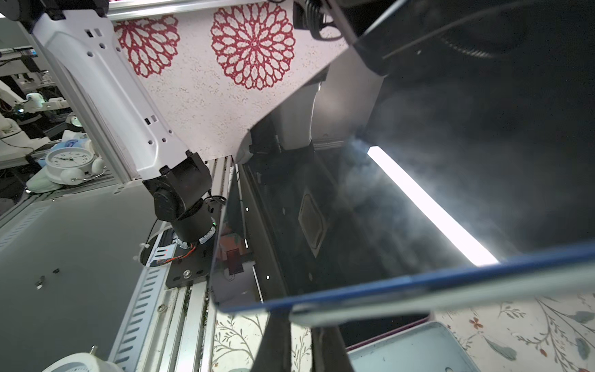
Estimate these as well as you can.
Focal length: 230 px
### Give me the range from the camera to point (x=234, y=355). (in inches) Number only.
11.1

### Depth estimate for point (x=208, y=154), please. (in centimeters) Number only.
69.4

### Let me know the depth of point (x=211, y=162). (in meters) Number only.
0.684

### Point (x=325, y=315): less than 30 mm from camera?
no

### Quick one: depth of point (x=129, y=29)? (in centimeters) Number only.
51.0

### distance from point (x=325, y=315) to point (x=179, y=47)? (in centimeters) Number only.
65.7

